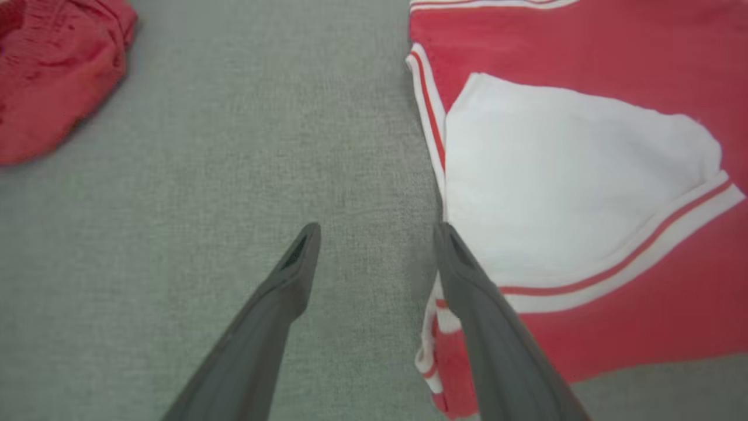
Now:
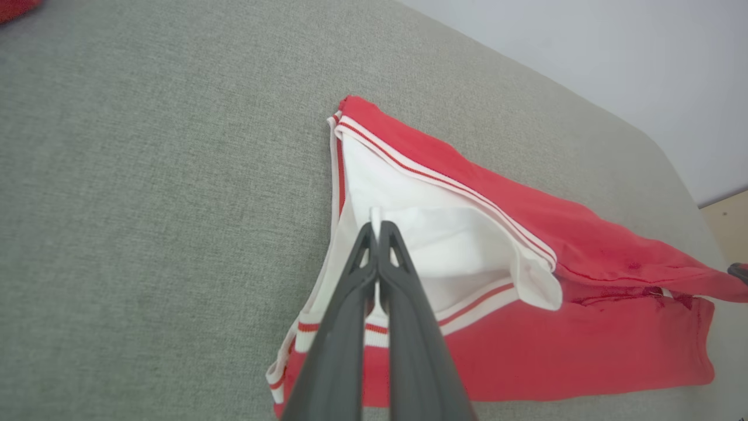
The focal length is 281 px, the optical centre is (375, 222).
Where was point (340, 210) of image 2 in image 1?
[443, 167]
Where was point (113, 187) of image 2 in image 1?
[224, 207]
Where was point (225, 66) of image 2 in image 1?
[285, 62]
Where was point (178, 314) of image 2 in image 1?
[312, 313]
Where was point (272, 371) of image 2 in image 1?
[421, 357]
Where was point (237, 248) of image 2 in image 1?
[349, 235]
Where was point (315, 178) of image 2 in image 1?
[406, 140]
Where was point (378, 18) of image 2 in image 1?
out of view
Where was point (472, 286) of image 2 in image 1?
[642, 216]
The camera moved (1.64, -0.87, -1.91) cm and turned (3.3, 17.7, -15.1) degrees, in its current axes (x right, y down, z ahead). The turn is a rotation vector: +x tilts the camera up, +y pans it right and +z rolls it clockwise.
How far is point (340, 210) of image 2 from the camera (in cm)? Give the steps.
In image 1: (443, 167)
Lens distortion: small
Corrected for the turn = (443, 167) rotated by (-3.3, -17.7, 15.1) degrees = (365, 193)
Shift in x = 365 - 340 = 25 px
Pixels from centre = 365 - 375 = -10 px
Depth = (focal length * move right - pixels from centre * move ahead) / shift = (281 * 1.64 - (-10) * (-1.91)) / 25 = (460.84 - 19.1) / 25 = 441.74 / 25 = 17.7 cm
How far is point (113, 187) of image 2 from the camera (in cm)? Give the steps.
In image 1: (224, 207)
Lens distortion: too large to triangulate
Estimated depth: about 13.2 cm
